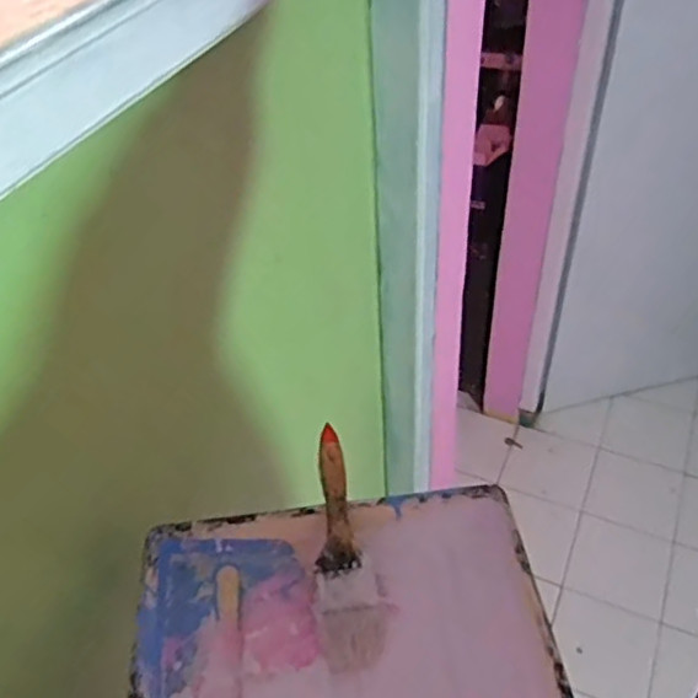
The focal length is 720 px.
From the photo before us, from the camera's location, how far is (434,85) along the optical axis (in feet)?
2.855

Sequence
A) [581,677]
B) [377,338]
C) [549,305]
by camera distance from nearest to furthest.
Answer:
[377,338] < [581,677] < [549,305]

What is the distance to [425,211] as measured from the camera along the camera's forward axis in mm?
1008

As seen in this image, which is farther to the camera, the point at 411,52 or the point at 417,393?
the point at 417,393

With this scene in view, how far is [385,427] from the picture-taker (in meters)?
1.283

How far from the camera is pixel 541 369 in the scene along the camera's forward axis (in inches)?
110.76

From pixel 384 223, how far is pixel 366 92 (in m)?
0.201

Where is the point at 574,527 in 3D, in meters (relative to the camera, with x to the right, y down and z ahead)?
(0.785, 0.623, 2.520)

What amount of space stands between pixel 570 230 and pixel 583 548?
1095 mm

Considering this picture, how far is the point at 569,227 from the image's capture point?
250.5 cm

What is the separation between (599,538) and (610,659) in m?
0.403

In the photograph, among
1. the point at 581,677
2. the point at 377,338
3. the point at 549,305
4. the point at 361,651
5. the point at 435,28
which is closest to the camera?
the point at 361,651

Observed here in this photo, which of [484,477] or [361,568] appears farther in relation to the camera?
[484,477]

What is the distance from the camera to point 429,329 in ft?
3.795

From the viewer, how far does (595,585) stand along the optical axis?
236.9cm

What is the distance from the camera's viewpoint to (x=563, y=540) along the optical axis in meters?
2.483

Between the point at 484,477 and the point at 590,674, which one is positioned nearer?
the point at 590,674

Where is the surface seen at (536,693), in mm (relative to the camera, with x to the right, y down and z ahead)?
(140, 258, 541)

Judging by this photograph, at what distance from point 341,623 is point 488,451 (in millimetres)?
2282

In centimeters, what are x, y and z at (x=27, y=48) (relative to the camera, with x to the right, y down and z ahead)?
(-14.8, -13.8, 33.2)

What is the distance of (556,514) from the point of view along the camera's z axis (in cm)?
255.0

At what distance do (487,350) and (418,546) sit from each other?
7.304 ft

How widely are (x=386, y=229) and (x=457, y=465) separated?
1768 millimetres
